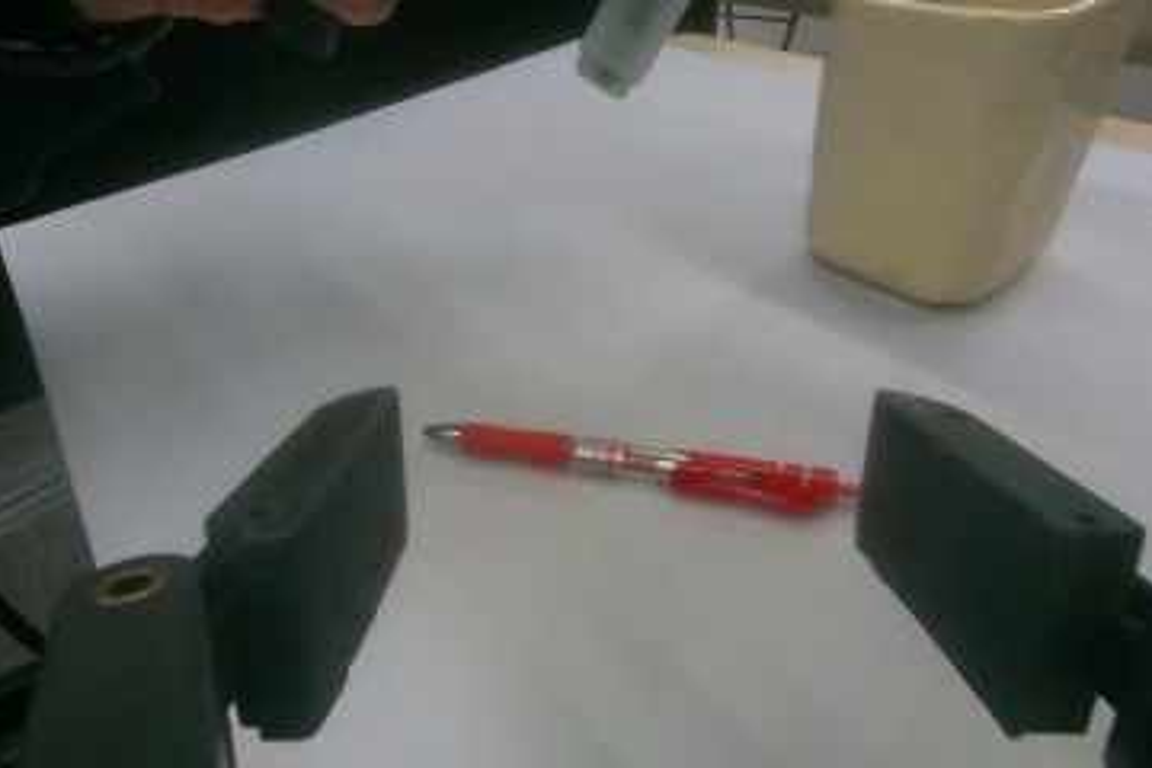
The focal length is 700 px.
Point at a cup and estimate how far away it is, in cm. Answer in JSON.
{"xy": [968, 81], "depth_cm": 22.3}
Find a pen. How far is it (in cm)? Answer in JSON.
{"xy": [788, 488], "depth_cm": 21.1}
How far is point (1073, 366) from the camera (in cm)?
25.2
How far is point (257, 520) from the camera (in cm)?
6.8
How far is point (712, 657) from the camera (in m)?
0.183
